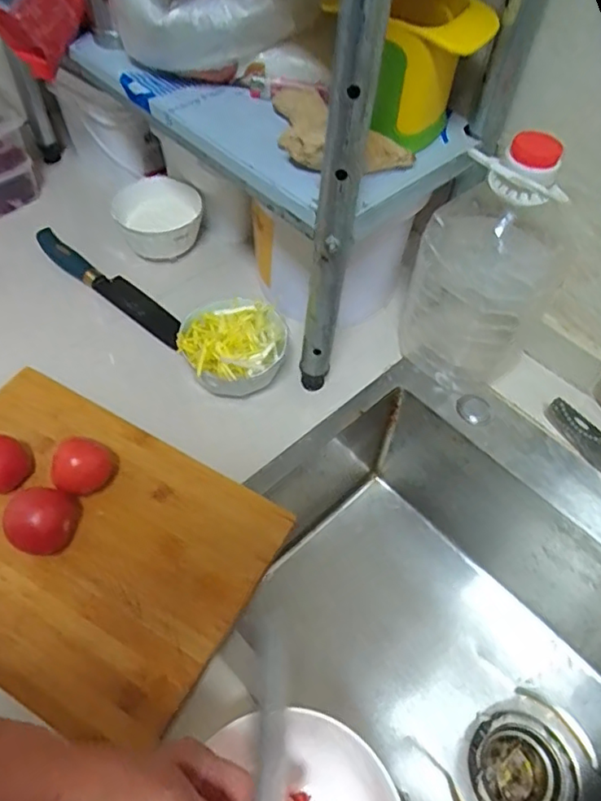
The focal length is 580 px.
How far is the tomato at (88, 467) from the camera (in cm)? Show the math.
Endpoints: (50, 467), (117, 467)
Real span: about 6.1 cm
Span in pixels = 117 - 50 = 67 px
Distance from the camera = focal length * real span / span in pixels = 580 * 6.1 / 67 = 52.8 cm
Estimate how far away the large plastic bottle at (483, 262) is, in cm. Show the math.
Endpoints: (560, 141), (424, 373)
Real span: about 26.9 cm
Span in pixels = sqrt((560 - 424)^2 + (373 - 141)^2) = 269 px
Distance from the camera = focal length * real span / span in pixels = 580 * 26.9 / 269 = 58.0 cm
